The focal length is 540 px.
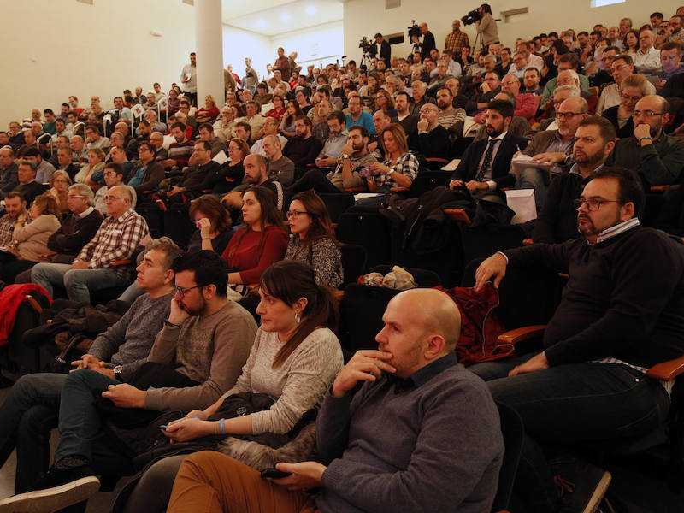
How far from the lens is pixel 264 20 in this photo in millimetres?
18585

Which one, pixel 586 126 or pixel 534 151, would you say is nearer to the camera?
pixel 586 126

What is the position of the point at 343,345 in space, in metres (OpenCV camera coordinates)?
(0.01, 0.43, 2.62)

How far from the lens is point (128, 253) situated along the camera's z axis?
3.80 metres

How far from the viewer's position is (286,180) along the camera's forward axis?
490cm

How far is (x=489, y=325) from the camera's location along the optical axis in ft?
6.76

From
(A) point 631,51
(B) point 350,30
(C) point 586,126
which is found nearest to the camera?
(C) point 586,126

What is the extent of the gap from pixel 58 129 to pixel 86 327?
9834mm

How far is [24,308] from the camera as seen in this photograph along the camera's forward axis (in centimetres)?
312

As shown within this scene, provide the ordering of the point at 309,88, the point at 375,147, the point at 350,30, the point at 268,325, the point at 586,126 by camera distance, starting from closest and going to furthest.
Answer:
the point at 268,325 < the point at 586,126 < the point at 375,147 < the point at 309,88 < the point at 350,30

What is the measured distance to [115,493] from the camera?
2.21 m

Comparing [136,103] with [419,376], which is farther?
[136,103]

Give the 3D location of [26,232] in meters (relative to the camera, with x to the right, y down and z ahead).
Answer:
(-2.55, -0.19, 4.32)

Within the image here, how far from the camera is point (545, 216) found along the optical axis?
269 cm

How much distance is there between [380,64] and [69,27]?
8718mm

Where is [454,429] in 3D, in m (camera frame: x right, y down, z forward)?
(0.23, 0.36, 1.13)

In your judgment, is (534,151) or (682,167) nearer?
(682,167)

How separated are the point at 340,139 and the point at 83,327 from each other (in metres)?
3.52

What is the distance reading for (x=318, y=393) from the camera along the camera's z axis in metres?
1.66

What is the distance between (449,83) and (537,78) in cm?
124

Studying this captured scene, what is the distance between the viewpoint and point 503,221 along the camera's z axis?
10.0 feet

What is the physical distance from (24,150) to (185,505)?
858 centimetres

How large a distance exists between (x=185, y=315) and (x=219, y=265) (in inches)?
9.3
